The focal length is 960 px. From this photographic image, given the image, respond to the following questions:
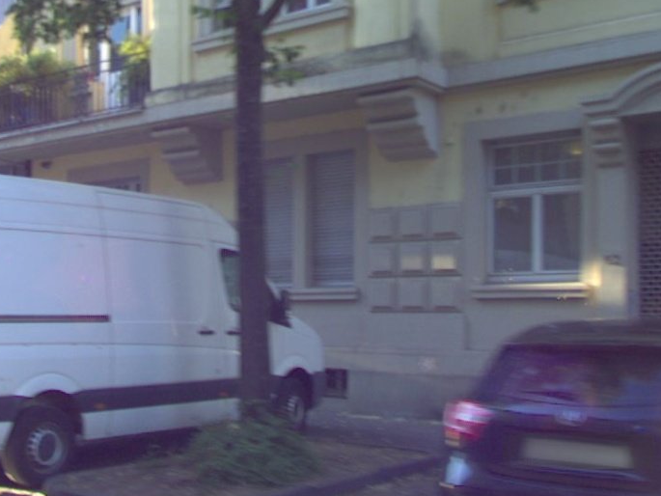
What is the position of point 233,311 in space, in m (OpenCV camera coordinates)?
(-1.02, 0.64, 9.96)

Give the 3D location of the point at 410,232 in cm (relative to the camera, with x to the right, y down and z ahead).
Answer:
(102, -20, 1308)

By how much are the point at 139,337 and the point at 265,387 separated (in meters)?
1.32

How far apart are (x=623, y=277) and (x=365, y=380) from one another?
361 centimetres

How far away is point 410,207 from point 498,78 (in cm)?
196

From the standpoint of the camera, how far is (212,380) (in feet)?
31.6

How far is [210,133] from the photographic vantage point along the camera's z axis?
14764 mm

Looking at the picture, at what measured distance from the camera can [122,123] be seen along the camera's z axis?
587 inches

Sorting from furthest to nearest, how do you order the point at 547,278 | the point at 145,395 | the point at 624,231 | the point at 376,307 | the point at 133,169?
the point at 133,169 > the point at 376,307 > the point at 547,278 > the point at 624,231 > the point at 145,395

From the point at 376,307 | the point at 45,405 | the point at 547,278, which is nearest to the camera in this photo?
the point at 45,405

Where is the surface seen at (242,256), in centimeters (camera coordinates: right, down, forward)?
(-78, 7, 846)

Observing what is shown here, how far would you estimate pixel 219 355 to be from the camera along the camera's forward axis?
9710 mm

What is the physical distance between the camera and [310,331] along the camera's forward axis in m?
11.2

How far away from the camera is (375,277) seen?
13.4 meters

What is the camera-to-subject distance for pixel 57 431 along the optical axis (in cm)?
791

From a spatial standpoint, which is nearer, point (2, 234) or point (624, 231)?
point (2, 234)

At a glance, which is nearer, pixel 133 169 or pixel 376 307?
pixel 376 307

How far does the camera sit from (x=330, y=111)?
1370 cm

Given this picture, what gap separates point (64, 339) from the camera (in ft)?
26.2

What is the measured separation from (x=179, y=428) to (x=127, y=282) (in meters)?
1.55

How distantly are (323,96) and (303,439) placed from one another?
586cm

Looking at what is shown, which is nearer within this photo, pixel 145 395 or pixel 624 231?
pixel 145 395

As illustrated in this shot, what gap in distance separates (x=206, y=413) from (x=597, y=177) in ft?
17.9
